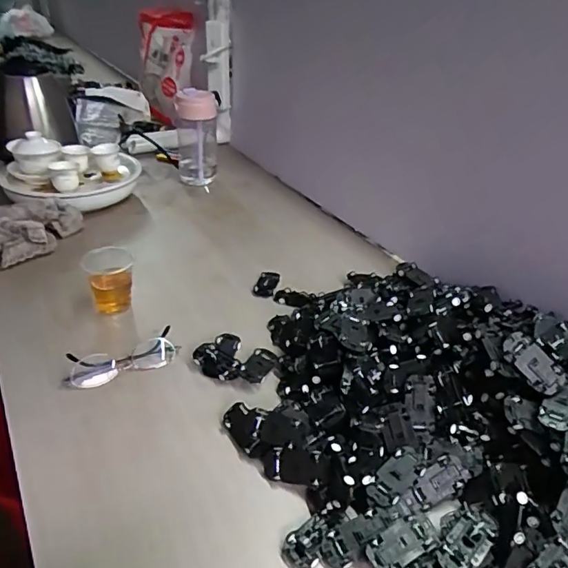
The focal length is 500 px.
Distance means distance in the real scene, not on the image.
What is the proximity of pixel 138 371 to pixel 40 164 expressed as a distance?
47.8 centimetres

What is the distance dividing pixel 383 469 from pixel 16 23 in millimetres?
2327

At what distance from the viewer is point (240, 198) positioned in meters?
1.01

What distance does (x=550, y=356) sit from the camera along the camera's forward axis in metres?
0.49

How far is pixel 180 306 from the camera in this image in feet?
2.36

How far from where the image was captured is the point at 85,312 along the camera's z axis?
0.69 meters

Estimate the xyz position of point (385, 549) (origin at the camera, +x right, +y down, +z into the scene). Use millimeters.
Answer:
(83, 217, 410)

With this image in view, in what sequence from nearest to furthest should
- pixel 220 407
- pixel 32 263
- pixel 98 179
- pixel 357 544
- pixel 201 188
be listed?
pixel 357 544 < pixel 220 407 < pixel 32 263 < pixel 98 179 < pixel 201 188

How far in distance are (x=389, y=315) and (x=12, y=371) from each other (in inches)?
17.25

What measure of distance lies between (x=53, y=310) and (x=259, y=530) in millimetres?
436

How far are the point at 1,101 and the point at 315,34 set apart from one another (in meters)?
0.65

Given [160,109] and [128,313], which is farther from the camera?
[160,109]

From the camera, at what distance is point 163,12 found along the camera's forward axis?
117.2 cm

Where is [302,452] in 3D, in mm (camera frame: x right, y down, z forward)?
(18, 161, 479)

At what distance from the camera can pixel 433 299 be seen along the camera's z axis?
0.60 metres

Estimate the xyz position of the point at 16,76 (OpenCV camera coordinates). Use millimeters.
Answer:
(-486, -376, 912)

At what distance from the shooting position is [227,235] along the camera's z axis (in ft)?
2.90

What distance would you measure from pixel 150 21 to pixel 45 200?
0.65m

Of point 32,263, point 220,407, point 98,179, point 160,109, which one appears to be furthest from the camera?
point 160,109

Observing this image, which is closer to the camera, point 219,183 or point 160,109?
point 219,183

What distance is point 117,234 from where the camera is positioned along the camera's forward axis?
876 mm

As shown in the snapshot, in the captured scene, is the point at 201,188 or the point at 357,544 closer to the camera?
the point at 357,544

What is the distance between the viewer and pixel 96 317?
67.6 centimetres
